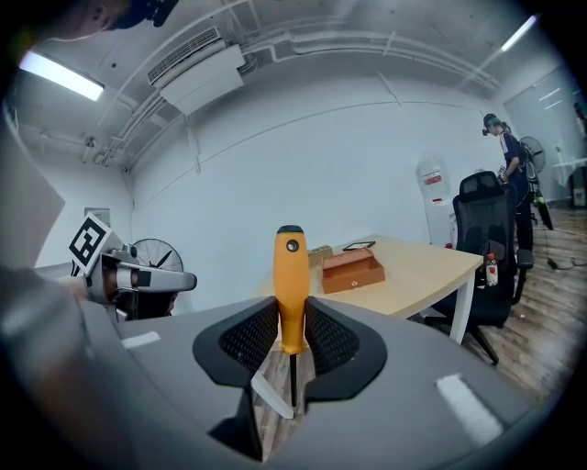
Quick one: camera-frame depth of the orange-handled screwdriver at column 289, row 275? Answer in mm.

102 mm

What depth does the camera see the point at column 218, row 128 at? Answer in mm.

1388 mm

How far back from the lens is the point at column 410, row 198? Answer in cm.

113 cm

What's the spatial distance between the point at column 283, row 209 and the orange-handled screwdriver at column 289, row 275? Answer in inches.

49 in

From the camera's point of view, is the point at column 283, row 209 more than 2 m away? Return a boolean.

false

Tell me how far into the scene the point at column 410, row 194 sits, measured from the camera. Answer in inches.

45 in

